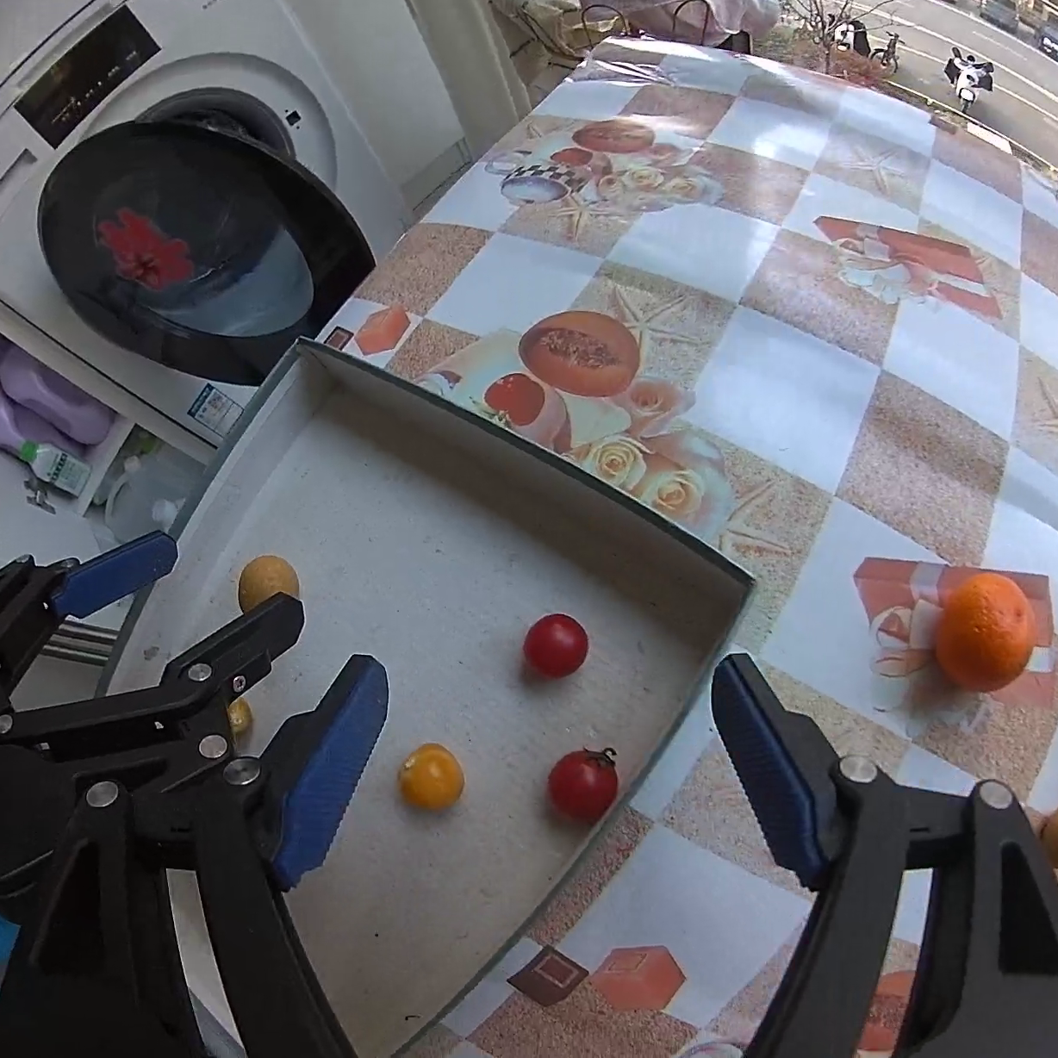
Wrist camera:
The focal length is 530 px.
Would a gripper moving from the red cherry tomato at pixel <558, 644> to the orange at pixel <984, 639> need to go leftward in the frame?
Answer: No.
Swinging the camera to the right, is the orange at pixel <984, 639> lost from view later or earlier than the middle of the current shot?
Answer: Later.
